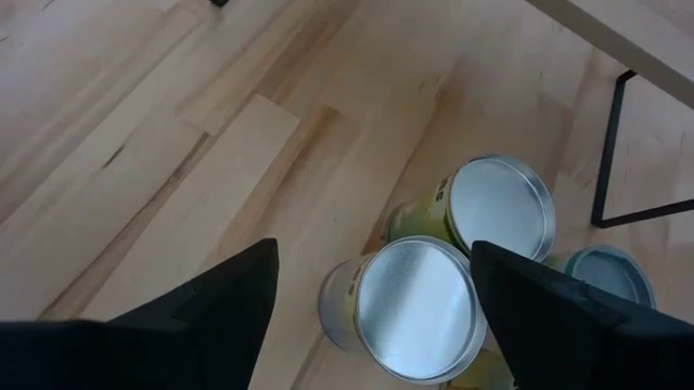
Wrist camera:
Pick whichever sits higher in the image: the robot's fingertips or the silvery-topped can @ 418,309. the robot's fingertips
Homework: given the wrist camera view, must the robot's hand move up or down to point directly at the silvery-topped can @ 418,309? down
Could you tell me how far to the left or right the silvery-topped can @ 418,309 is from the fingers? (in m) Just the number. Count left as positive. -0.022
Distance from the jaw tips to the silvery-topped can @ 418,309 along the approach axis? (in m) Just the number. 0.042
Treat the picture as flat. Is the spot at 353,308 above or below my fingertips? below
